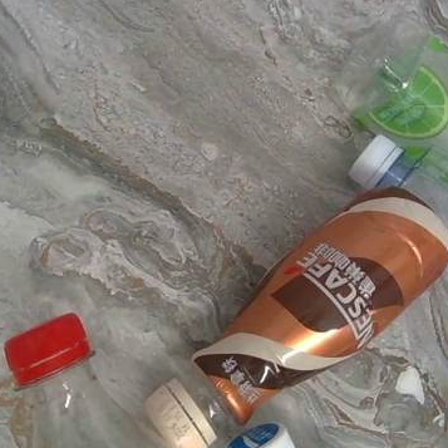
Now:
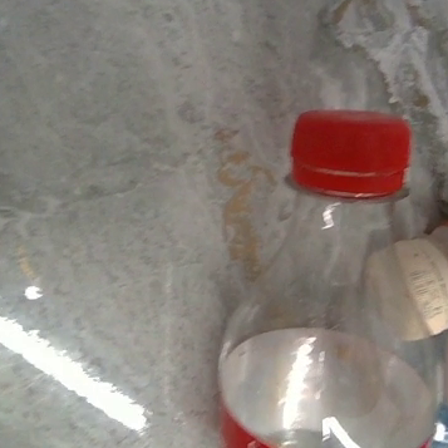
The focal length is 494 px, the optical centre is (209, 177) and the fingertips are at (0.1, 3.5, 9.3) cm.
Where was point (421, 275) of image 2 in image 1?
[164, 406]
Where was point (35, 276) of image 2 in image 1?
out of view
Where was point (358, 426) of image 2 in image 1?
out of view
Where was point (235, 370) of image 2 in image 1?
out of view
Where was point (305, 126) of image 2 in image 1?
[10, 344]
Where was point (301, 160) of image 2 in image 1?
[14, 367]
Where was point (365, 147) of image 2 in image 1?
[43, 341]
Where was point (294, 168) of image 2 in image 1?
[16, 375]
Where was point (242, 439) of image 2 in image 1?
out of view
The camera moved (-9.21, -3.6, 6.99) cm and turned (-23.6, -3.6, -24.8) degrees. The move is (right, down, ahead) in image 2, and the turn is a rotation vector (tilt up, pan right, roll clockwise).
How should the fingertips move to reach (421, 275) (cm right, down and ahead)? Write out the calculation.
Same point in image 1: (164, 406)
Lens distortion: small
Without the rotation = (164, 406) rotated by (23.6, 3.6, 24.8) degrees = (155, 164)
Parallax in x = 155 - 421 = -266 px
Pixels from centre = 155 - 209 = -54 px
Depth = (focal length * move right - pixels from centre * move ahead) / parallax = (494 * (-9.21) - (-54) * 6.99) / (-266) = (-4549.74 - (-377.46)) / (-266) = -4172.28 / (-266) = 15.7 cm
Right of the camera = (x - centre x) * depth / focal length = (421 - 209) * 15.7 / 494 = 6.7 cm
Down from the camera = (y - centre y) * depth / focal length = (275 - 177) * 15.7 / 494 = 3.1 cm
Offset = (right, down, depth) - fingertips = (6.7, 3.1, 15.7) - (0.1, 3.5, 9.3) = (6.6, -0.4, 6.4) cm
Is that point where the fingertips would close? no
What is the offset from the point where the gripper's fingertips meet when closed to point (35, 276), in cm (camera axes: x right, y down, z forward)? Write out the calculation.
Same point in image 1: out of view, so can't triangulate
Depth by eye ~ 14.2 cm
Right of the camera = (x - centre x) * depth / focal length = (35 - 209) * 14.2 / 494 = -5.0 cm
Down from the camera = (y - centre y) * depth / focal length = (276 - 177) * 14.2 / 494 = 2.8 cm
Offset = (right, down, depth) - fingertips = (-5.0, 2.8, 14.2) - (0.1, 3.5, 9.3) = (-5.1, -0.7, 4.9) cm
Is that point where the fingertips would close? no
